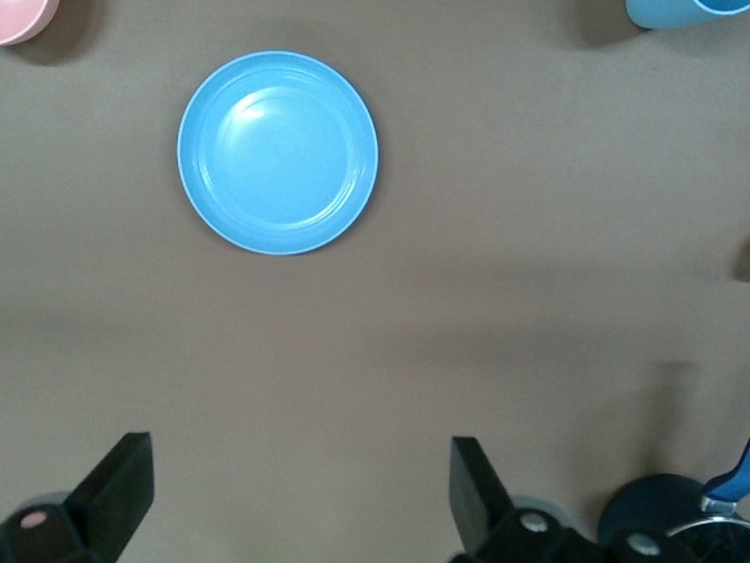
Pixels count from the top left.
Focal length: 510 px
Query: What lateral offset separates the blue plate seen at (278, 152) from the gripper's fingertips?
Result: left by 4.9 centimetres
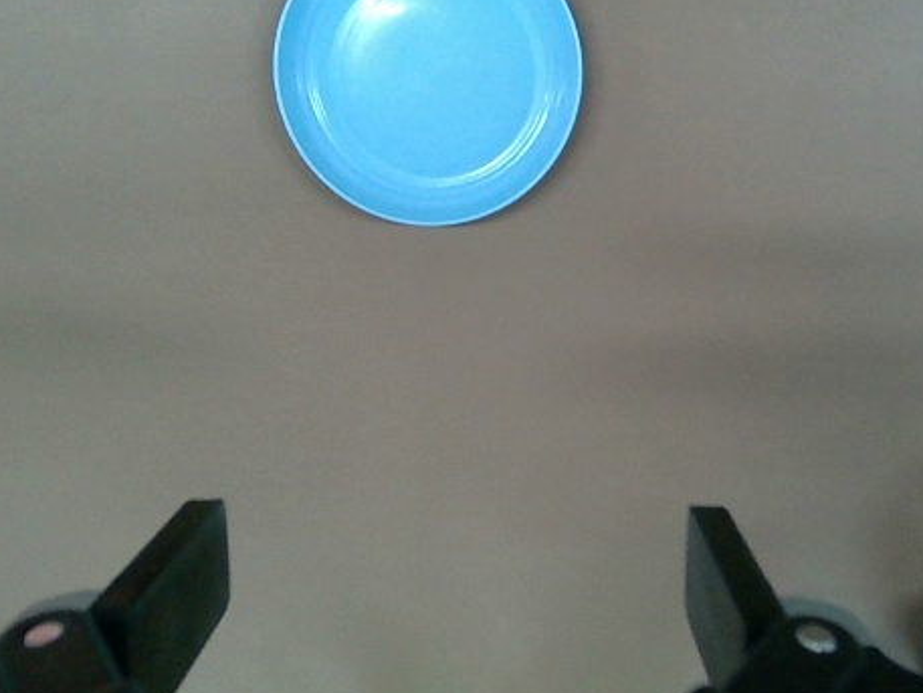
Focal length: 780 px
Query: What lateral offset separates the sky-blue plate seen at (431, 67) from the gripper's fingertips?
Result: left by 4.2 centimetres
